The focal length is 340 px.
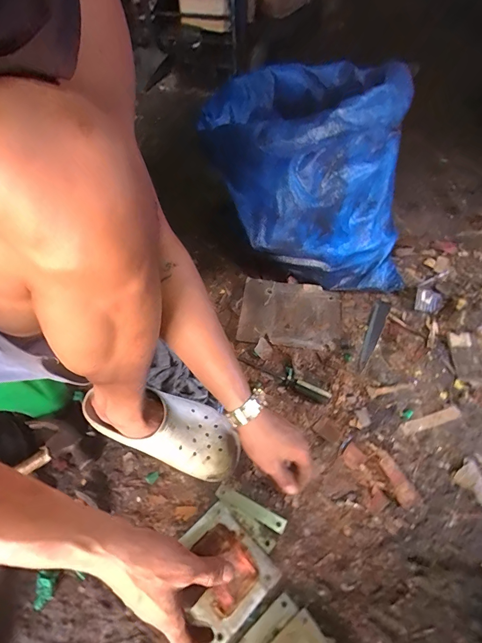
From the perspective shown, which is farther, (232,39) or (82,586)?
(232,39)

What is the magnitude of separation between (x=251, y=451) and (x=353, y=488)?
0.224 meters

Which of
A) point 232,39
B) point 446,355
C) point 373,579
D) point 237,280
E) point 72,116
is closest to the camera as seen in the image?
point 72,116

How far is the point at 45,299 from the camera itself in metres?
0.233

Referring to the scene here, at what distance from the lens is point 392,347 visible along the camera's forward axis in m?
0.666

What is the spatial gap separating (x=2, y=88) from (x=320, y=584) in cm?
60.0

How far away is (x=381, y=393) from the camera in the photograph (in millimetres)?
612

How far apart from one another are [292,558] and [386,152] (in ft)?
2.242

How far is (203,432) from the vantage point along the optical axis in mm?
551

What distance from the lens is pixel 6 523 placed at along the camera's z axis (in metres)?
0.269

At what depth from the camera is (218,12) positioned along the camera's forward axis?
1414 millimetres

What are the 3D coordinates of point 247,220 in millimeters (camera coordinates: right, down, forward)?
(13, -200, 675)

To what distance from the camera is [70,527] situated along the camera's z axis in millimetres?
285

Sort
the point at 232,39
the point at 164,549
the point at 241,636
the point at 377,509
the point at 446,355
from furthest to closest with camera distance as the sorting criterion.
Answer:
1. the point at 232,39
2. the point at 446,355
3. the point at 377,509
4. the point at 241,636
5. the point at 164,549

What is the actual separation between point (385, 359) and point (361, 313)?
0.113m

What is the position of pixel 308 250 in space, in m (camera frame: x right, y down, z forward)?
(0.131, -0.139, 0.661)

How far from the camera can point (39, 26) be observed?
0.165 meters

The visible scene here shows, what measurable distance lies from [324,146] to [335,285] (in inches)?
12.21

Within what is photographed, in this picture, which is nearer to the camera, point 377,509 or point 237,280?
point 377,509

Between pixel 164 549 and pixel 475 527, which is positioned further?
pixel 475 527

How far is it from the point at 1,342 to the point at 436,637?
63.6 cm

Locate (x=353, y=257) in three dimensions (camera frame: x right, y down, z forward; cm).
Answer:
(23.0, -13.0, 69.4)

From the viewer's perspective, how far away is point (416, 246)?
84.2 cm
